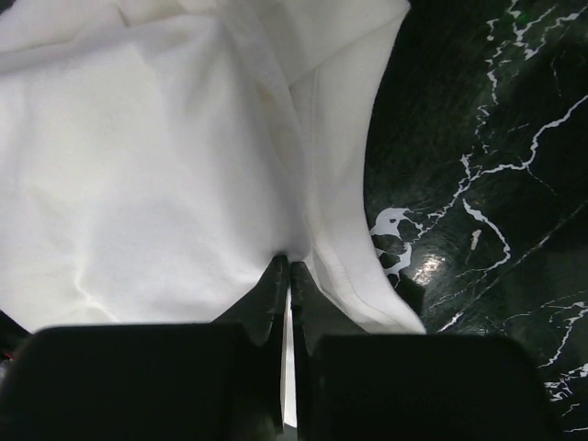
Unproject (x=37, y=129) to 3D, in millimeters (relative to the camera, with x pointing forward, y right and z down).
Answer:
(132, -96, -35)

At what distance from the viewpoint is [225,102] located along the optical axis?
11.2 centimetres

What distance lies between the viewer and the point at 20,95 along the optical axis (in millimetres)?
123

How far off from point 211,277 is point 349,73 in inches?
4.23

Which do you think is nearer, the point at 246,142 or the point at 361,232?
the point at 246,142

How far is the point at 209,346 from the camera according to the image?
0.033 metres

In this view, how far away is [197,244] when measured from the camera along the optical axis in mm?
157

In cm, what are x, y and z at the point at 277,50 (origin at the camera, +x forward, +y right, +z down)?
(11.1, -0.6, -5.4)

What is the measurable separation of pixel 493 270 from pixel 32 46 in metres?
0.199

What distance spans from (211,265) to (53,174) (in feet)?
0.246

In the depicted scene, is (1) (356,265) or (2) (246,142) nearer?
(2) (246,142)

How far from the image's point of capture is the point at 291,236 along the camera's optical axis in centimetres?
14.3

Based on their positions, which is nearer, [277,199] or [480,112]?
[480,112]

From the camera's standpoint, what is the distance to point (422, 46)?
10.5 centimetres

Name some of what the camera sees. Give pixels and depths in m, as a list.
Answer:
- white t-shirt (165, 164): 0.132 m

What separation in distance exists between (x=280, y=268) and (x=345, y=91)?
0.065m

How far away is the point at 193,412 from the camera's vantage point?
0.096 feet

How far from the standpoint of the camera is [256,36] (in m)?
0.107
